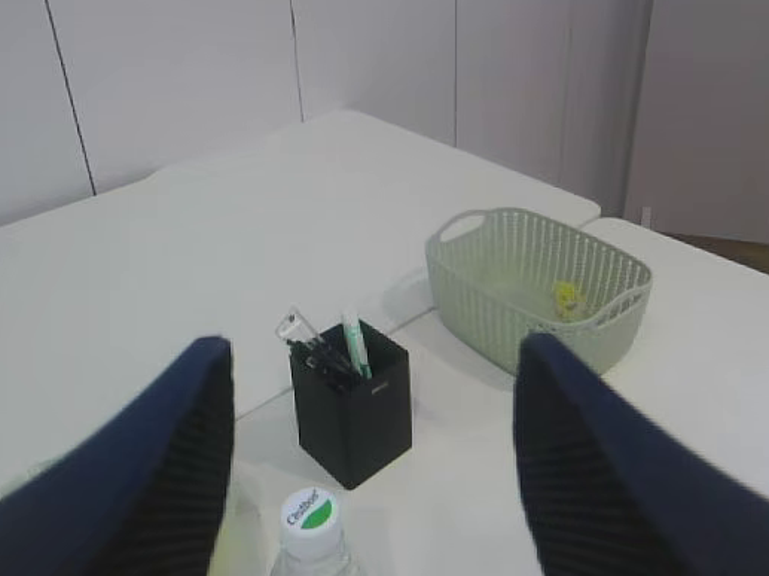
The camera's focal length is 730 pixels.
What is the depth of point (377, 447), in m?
0.611
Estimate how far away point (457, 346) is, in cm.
76.6
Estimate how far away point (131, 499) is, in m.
0.074
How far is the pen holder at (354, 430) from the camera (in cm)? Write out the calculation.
True span ≈ 9.8 cm
Edge pixels: (296, 413), (409, 399)
Span in the image = √((409 - 296)² + (413 - 399)²) = 114 px
Depth = focal length × true span / span in the image = 730 × 9.8 / 114 = 62.8 cm
